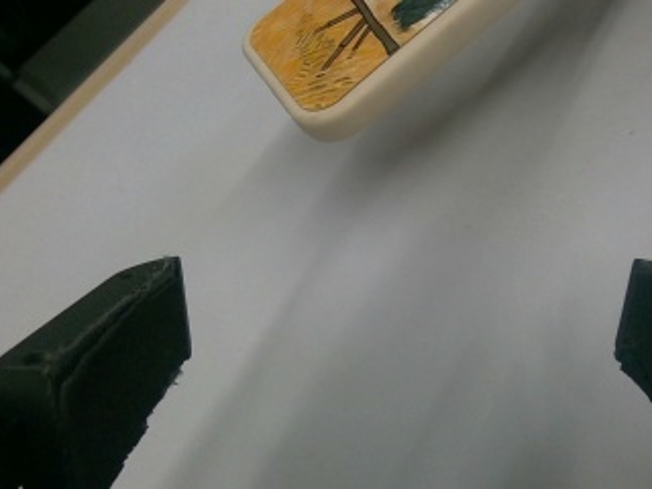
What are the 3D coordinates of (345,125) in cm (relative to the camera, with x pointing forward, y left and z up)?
(13.5, -0.6, 3.6)

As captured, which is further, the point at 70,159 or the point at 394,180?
the point at 70,159

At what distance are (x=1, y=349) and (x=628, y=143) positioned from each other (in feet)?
1.052

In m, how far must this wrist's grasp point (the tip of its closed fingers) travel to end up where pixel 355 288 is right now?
0.069

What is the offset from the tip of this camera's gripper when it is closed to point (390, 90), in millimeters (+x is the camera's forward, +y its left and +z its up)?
(20, 0, 54)

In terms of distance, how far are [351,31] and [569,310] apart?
0.384ft

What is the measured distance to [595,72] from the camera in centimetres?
18.5

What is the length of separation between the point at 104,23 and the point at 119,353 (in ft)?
5.608

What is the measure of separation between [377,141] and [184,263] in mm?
114

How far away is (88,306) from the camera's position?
2.93 inches

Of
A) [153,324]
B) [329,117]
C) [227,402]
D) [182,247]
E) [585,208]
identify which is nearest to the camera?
[153,324]

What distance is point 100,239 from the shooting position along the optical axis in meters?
0.267

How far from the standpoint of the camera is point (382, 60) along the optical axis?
131 millimetres

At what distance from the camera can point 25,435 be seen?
0.060 meters

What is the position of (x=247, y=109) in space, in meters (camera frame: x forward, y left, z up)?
(0.275, 0.047, 0.083)

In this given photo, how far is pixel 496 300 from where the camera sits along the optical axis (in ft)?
0.505

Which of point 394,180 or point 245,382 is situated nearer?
point 245,382

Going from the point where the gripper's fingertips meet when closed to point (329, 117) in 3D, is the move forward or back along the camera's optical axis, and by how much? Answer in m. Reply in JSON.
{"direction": "forward", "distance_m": 0.021}

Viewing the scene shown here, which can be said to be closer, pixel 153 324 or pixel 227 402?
pixel 153 324

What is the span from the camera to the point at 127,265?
0.804ft

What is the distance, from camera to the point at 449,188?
186 mm

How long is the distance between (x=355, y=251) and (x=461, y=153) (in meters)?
0.064

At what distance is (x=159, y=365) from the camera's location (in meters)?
0.084

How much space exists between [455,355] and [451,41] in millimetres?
102

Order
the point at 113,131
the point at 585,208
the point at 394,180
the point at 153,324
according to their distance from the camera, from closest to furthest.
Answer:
the point at 153,324, the point at 585,208, the point at 394,180, the point at 113,131

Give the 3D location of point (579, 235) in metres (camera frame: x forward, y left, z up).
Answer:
(0.153, -0.092, 0.003)

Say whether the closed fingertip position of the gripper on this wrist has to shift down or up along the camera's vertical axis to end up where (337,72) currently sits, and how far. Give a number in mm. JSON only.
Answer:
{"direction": "up", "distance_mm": 61}
